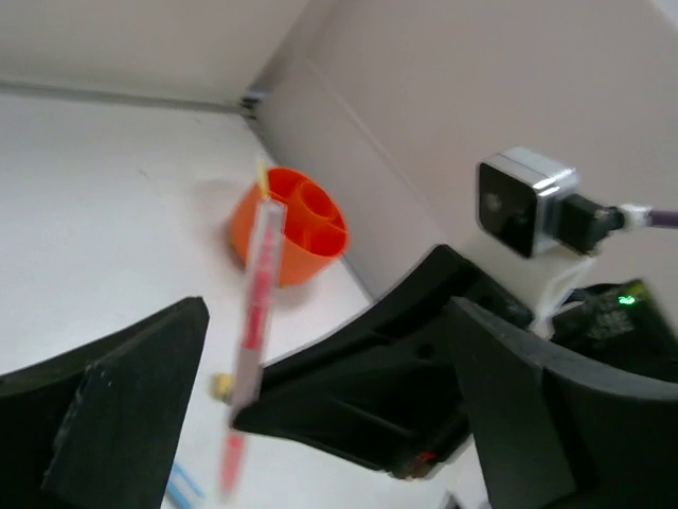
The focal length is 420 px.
Input: Is the target, the orange cup at x=316, y=232, left or right of where the fingers are?
Output: That's left.
Input: Along the approach axis only, how far from the fingertips to the orange cup at x=316, y=232? Give it in cm.
Output: Still 29.5 centimeters.
